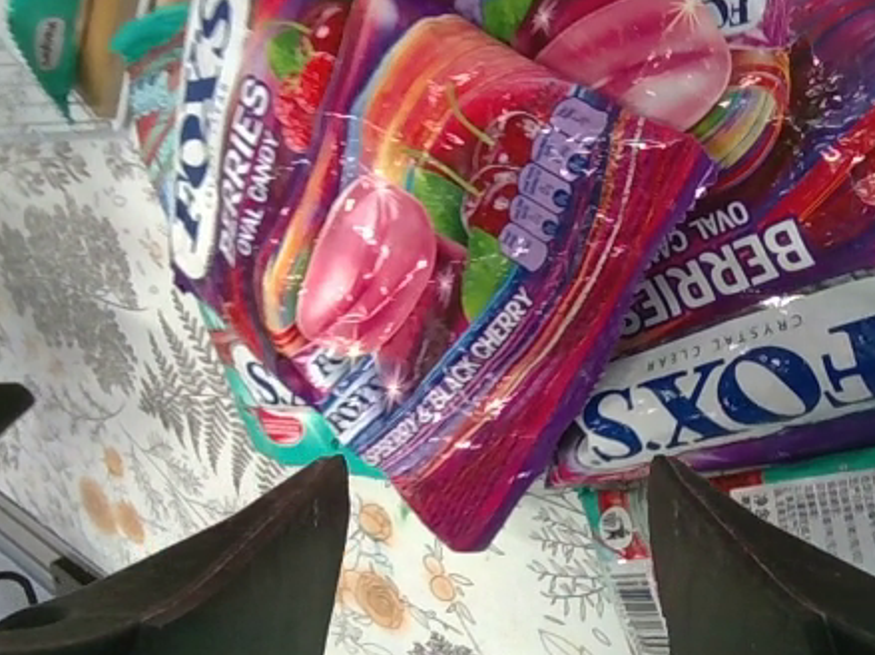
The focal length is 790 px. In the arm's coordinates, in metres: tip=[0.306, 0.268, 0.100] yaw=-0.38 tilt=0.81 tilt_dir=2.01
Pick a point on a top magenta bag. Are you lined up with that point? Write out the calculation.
Top magenta bag: at (445, 225)
Going straight down, the gripper lands at: (624, 396)
Offset right in the picture: about -0.040 m
Offset up in the picture: about 0.039 m
Picture right, in the arm's axes = (cos(yaw), sin(yaw)) = (cos(-0.38), sin(-0.38)) = (0.929, -0.371)
Picture up, in the arm's axes = (-sin(yaw), cos(yaw)) = (0.371, 0.929)
Move = offset right * picture right + offset up * picture up = -0.040 * (0.929, -0.371) + 0.039 * (0.371, 0.929) = (-0.023, 0.051) m
Goal = tip + move = (0.306, 0.268) + (-0.023, 0.051) = (0.283, 0.319) m
Length of the move = sqrt((-0.023)^2 + 0.051^2) = 0.056 m
Lined up (within 0.02 m)? 0.056 >= 0.02, so no
